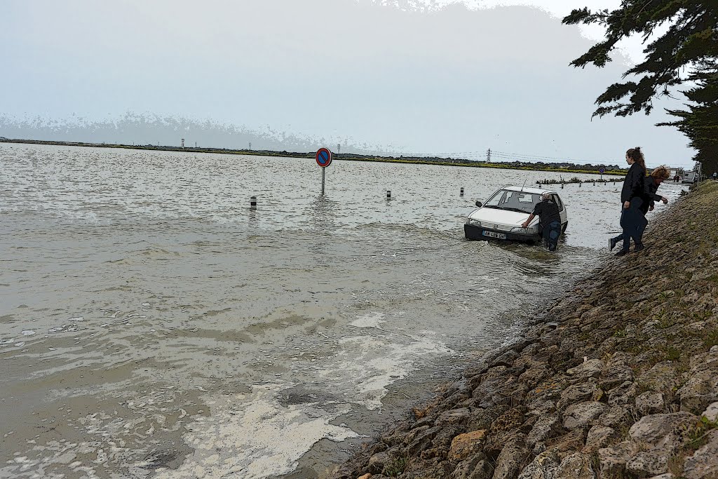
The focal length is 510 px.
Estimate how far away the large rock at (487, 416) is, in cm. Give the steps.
Edges: (466, 429), (508, 407)
Actual span ≈ 40.5 cm
Span in pixels = √((508 - 466)² + (429 - 407)²) = 47 px
Depth = focal length · actual span / span in pixels = 510 · 40.5 / 47 = 439.5 cm
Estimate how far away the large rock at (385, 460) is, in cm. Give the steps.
Edges: (396, 449), (372, 473)
Actual span ≈ 26.8 cm
Span in pixels = √((396 - 372)² + (473 - 449)²) = 34 px
Depth = focal length · actual span / span in pixels = 510 · 26.8 / 34 = 402.0 cm
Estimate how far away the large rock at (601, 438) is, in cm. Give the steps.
Edges: (586, 438), (614, 438)
Actual span ≈ 17.0 cm
Span in pixels = 614 - 586 = 28 px
Depth = focal length · actual span / span in pixels = 510 · 17.0 / 28 = 309.6 cm
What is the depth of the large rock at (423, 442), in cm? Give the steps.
Edges: (401, 449), (442, 434)
Actual span ≈ 35.3 cm
Span in pixels = √((442 - 401)² + (449 - 434)²) = 44 px
Depth = focal length · actual span / span in pixels = 510 · 35.3 / 44 = 409.2 cm
